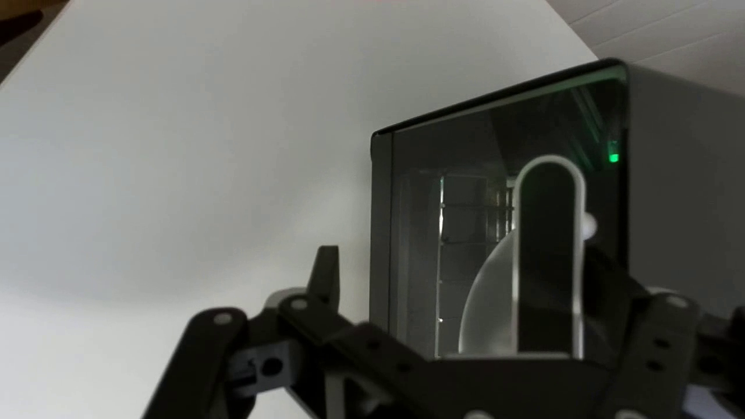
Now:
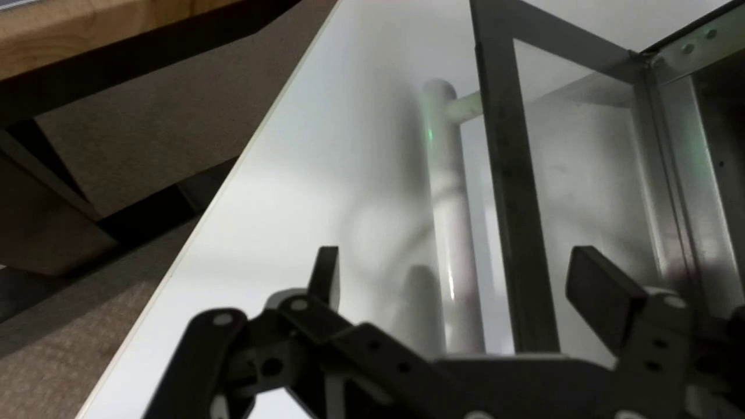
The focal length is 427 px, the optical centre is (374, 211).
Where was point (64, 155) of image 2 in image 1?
out of view
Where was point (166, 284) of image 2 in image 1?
out of view
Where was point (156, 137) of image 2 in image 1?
hidden
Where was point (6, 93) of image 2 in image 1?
out of view
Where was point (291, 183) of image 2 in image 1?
out of view
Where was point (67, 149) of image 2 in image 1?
out of view
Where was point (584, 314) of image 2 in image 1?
on the gripper
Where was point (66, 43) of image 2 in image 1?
out of view
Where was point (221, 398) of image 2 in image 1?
on the gripper
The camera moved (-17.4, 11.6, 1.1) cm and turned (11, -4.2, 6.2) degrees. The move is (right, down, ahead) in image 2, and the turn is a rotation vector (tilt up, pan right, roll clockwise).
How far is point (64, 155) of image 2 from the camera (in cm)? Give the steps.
In image 1: out of view, so can't triangulate
Depth ≈ 86.3 cm
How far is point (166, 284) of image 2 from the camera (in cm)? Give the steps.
In image 1: out of view, so can't triangulate
Depth ≈ 19.5 cm
